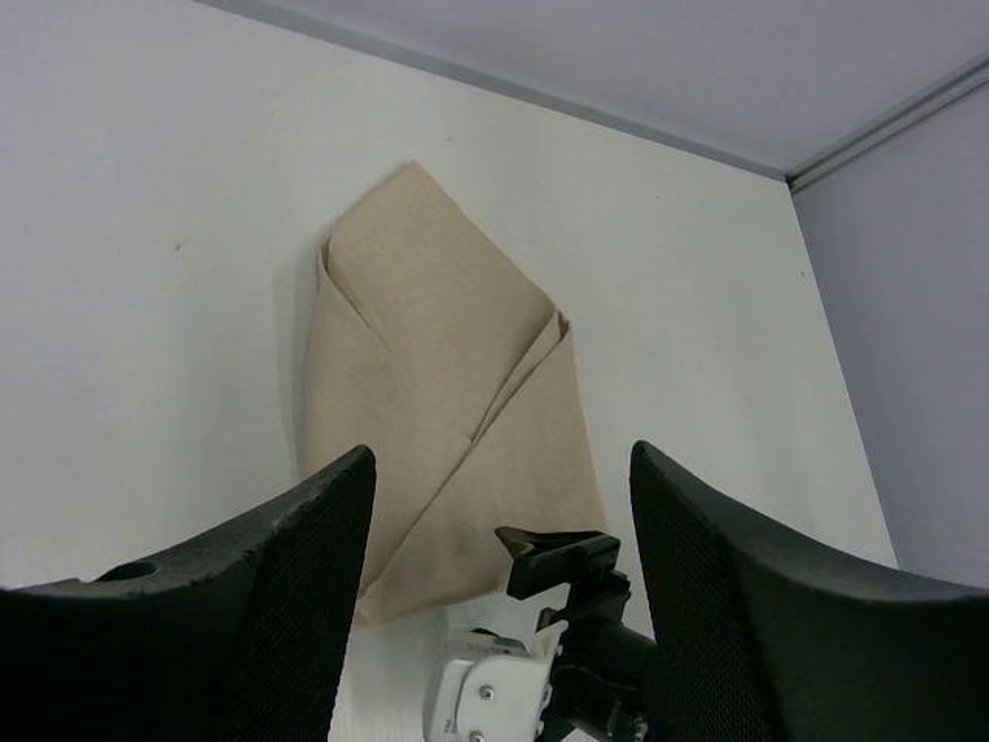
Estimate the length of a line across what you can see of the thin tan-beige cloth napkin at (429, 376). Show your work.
True span ~ 31.4 cm
Edge pixels: (370, 196), (499, 585)
Span in the image = sqrt((499 - 370)**2 + (585 - 196)**2) = 410 px
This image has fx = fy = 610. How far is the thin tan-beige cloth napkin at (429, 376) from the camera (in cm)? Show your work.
Distance = focal length * true span / span in the image = 610 * 31.4 / 410 = 46.7 cm
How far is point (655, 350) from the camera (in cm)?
61.0
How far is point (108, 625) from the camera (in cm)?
5.0
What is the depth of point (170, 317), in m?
0.378
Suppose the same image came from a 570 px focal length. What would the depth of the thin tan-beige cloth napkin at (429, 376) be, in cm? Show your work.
Distance = focal length * true span / span in the image = 570 * 31.4 / 410 = 43.7 cm
